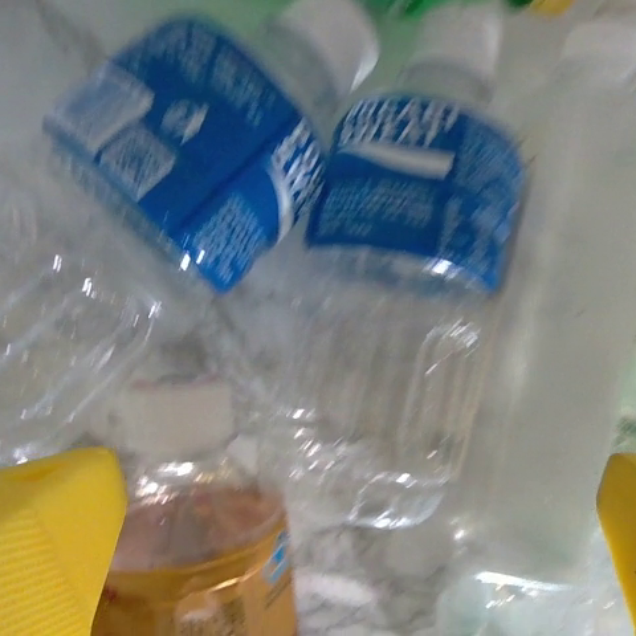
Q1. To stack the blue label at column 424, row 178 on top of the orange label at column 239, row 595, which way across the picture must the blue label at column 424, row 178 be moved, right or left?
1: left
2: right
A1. 1

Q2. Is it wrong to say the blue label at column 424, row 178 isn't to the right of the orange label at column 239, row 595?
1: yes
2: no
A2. 1

